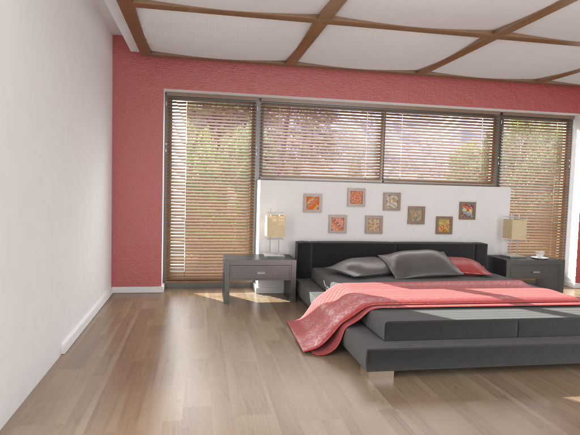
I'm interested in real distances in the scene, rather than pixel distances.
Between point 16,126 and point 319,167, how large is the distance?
3618 millimetres

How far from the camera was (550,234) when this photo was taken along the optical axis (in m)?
6.23

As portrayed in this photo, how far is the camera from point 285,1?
10.8ft

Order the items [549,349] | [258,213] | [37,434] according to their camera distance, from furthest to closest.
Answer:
[258,213] → [549,349] → [37,434]

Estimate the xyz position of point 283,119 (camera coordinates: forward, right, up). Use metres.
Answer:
(5.60, -0.07, 1.10)

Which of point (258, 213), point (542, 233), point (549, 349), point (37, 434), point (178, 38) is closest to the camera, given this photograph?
point (37, 434)

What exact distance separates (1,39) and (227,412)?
6.68ft

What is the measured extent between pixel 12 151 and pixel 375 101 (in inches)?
158

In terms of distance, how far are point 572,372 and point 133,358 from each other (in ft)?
9.28

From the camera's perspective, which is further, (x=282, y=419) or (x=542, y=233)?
(x=542, y=233)

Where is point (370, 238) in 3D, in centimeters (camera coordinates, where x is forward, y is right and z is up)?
(552, 89, -23)

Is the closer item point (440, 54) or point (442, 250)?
point (440, 54)

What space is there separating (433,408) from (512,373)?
848mm

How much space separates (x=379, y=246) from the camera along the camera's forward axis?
17.5 ft

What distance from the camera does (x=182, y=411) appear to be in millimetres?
2519

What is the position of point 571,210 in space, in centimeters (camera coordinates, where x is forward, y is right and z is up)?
(621, 348, 8)

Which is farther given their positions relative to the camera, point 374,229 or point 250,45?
point 374,229

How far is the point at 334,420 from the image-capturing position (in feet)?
8.09

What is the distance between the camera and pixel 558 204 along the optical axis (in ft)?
20.4

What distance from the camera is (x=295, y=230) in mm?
5361

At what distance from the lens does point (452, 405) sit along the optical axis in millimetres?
2674

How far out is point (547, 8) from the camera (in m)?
3.32

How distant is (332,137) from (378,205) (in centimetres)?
94
